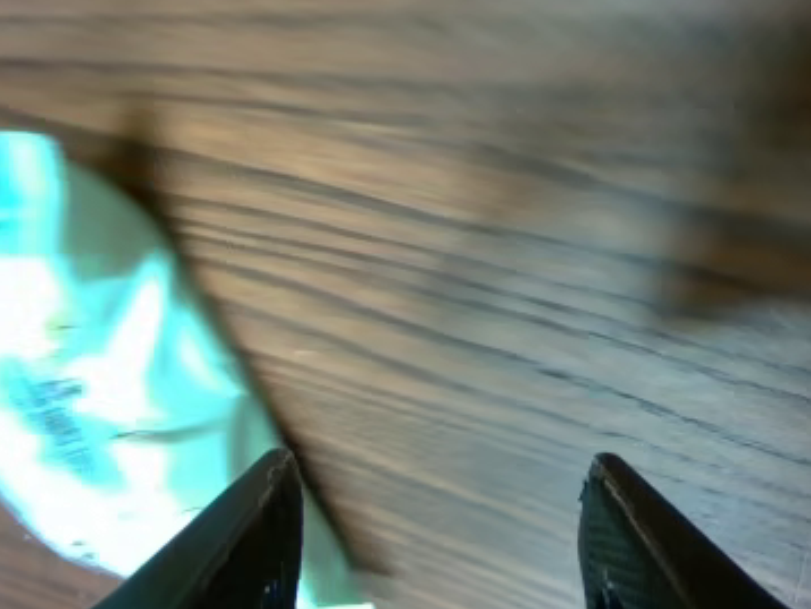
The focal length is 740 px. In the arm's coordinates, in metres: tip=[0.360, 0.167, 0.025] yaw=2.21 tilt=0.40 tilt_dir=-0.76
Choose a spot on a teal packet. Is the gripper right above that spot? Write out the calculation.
Teal packet: at (3, 290)
Spot straight below the gripper: (510, 353)
Error right in the picture: about -0.080 m
Error up in the picture: about 0.007 m
Picture right, in the arm's axes = (cos(yaw), sin(yaw)) = (cos(2.21), sin(2.21)) = (-0.597, 0.803)
Picture up, in the arm's axes = (-sin(yaw), cos(yaw)) = (-0.803, -0.597)
Move = error right * picture right + error up * picture up = -0.080 * (-0.597, 0.803) + 0.007 * (-0.803, -0.597) = (0.042, -0.068) m
New position = tip + move = (0.360, 0.167) + (0.042, -0.068) = (0.402, 0.099) m
Length of the move = sqrt(0.042^2 + (-0.068)^2) = 0.080 m
Lined up (within 0.02 m)? 0.080 >= 0.02, so no
